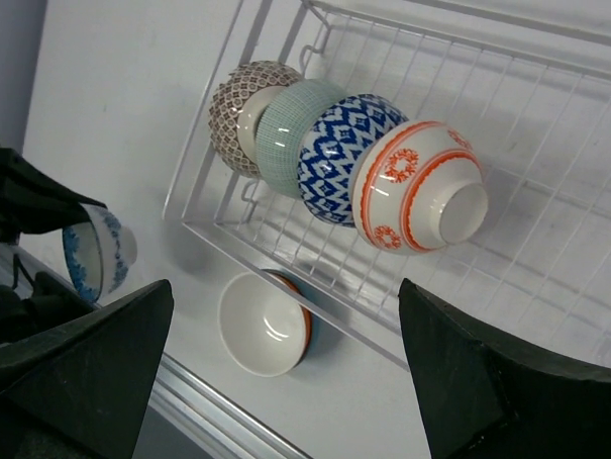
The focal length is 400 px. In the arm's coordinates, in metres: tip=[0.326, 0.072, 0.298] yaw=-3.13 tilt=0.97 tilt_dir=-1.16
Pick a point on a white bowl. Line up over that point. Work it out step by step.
White bowl: pixel (418, 191)
Spot straight below the gripper: (436, 256)
Error right in the picture: about 0.013 m, ignoring height (the point only appears left of the landing spot because of the viewpoint)
Error up in the picture: about 0.052 m
Picture right, in the arm's axes = (cos(yaw), sin(yaw)) = (cos(-3.13), sin(-3.13)) = (-1.000, -0.012)
Picture up, in the arm's axes = (-sin(yaw), cos(yaw)) = (0.012, -1.000)
Move = error right * picture right + error up * picture up = 0.013 * (-1.000, -0.012) + 0.052 * (0.012, -1.000) = (-0.012, -0.052) m
Goal = tip + move = (0.326, 0.072) + (-0.012, -0.052) = (0.314, 0.020) m
Length of the move = sqrt((-0.012)^2 + (-0.052)^2) = 0.053 m
Lined up before the move (within 0.02 m)? 0.053 >= 0.02, so no
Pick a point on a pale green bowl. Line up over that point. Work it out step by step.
Pale green bowl: pixel (291, 115)
Spot straight below the gripper: (436, 256)
Error right in the picture: about -0.088 m
Error up in the picture: about 0.118 m
Picture right, in the arm's axes = (cos(yaw), sin(yaw)) = (cos(-3.13), sin(-3.13)) = (-1.000, -0.012)
Picture up, in the arm's axes = (-sin(yaw), cos(yaw)) = (0.012, -1.000)
Move = error right * picture right + error up * picture up = -0.088 * (-1.000, -0.012) + 0.118 * (0.012, -1.000) = (0.089, -0.117) m
Goal = tip + move = (0.326, 0.072) + (0.089, -0.117) = (0.415, -0.045) m
Length of the move = sqrt(0.089^2 + (-0.117)^2) = 0.147 m
Lined up before the move (within 0.02 m)? 0.147 >= 0.02, so no
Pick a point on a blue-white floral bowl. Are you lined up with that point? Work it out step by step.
Blue-white floral bowl: pixel (100, 248)
Spot straight below the gripper: (436, 256)
Error right in the picture: about -0.317 m
Error up in the picture: about 0.008 m
Picture right, in the arm's axes = (cos(yaw), sin(yaw)) = (cos(-3.13), sin(-3.13)) = (-1.000, -0.012)
Picture up, in the arm's axes = (-sin(yaw), cos(yaw)) = (0.012, -1.000)
Move = error right * picture right + error up * picture up = -0.317 * (-1.000, -0.012) + 0.008 * (0.012, -1.000) = (0.317, -0.004) m
Goal = tip + move = (0.326, 0.072) + (0.317, -0.004) = (0.643, 0.068) m
Length of the move = sqrt(0.317^2 + (-0.004)^2) = 0.317 m
Lined up (within 0.02 m)? 0.317 >= 0.02, so no
